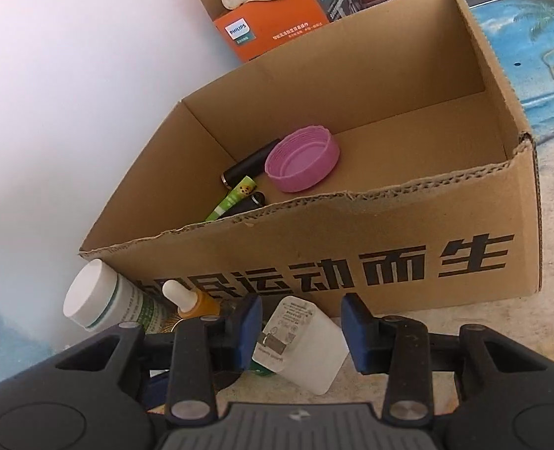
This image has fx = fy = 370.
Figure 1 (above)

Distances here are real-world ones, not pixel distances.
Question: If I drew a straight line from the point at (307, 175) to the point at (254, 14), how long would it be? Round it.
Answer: About 45 in, straight-line.

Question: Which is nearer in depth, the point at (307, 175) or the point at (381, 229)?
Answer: Closer: the point at (381, 229)

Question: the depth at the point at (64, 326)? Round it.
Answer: I'd say 32 in.

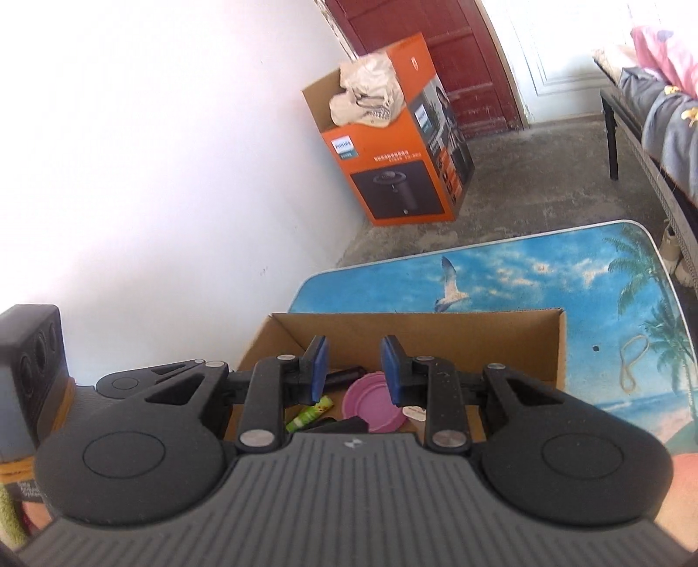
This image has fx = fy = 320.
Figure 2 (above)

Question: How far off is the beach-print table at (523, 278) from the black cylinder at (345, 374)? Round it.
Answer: approx 10 in

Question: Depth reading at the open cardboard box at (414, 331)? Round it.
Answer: About 11 in.

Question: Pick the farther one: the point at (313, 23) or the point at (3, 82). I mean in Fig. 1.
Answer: The point at (313, 23).

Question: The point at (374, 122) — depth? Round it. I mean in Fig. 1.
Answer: Roughly 14 in from the viewpoint.

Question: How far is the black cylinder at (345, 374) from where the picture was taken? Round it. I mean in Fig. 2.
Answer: It's roughly 15 in from the lens.

